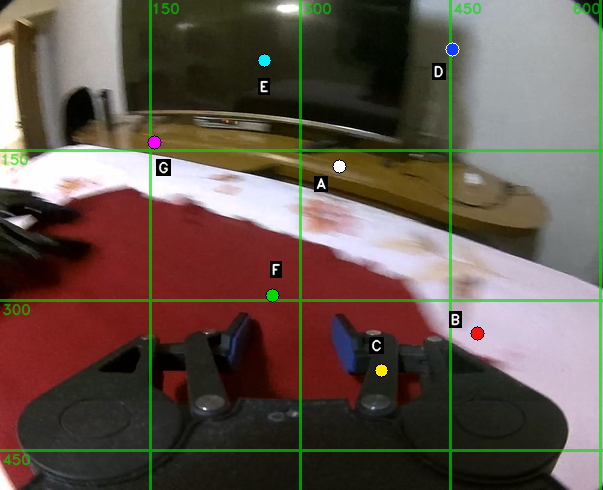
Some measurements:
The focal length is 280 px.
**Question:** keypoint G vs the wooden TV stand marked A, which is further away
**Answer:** keypoint G

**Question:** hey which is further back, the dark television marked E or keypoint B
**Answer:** the dark television marked E

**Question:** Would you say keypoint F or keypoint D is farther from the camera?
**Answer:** keypoint D

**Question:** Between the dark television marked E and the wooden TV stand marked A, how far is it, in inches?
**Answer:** ~15.1in

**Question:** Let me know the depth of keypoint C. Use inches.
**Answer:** ~2.9in

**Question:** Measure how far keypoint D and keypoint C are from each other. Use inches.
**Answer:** ~37.3in

